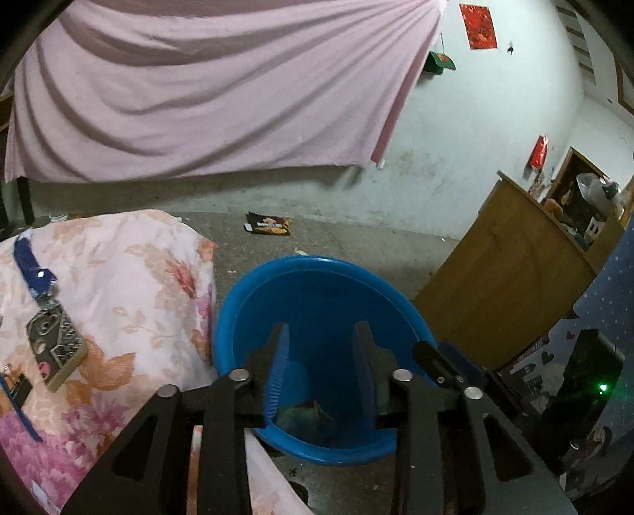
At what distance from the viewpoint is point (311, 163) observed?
3.217ft

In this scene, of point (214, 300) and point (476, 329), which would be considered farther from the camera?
point (476, 329)

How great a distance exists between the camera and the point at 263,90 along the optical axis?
69.7 cm

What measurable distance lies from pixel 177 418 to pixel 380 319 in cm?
32.3

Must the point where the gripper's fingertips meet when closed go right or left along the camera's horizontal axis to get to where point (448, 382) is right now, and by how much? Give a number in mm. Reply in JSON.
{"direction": "right", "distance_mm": 85}

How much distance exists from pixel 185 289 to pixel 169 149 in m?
0.760

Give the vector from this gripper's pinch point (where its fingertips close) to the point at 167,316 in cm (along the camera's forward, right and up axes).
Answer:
(3.9, -12.3, -0.6)

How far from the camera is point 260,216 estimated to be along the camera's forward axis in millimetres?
1152

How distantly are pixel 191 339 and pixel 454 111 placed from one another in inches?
61.80

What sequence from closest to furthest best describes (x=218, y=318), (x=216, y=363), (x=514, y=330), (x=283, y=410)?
(x=216, y=363)
(x=218, y=318)
(x=283, y=410)
(x=514, y=330)

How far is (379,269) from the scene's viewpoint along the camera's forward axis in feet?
3.952

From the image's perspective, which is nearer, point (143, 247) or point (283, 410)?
point (143, 247)

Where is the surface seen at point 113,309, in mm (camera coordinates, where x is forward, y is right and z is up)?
(136, -159, -33)

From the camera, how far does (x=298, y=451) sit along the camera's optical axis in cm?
15.4

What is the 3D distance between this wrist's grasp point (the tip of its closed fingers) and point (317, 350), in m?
0.330

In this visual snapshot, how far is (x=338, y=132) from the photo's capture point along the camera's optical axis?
91.7 centimetres

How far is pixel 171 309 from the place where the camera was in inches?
7.10

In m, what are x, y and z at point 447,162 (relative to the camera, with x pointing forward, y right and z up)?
(1.311, 0.839, 0.679)

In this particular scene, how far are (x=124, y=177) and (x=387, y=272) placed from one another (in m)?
1.275

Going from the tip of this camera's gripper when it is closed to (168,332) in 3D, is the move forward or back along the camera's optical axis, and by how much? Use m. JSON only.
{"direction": "forward", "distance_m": 0.028}

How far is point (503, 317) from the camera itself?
0.522 meters

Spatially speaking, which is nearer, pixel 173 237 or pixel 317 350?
pixel 173 237

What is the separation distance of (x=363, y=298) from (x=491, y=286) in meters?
0.470

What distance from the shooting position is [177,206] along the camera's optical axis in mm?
957

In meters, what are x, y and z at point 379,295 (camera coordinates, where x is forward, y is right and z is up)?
(0.344, 0.088, -0.040)

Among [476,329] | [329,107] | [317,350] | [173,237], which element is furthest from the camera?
[329,107]

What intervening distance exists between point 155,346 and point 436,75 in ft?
4.758
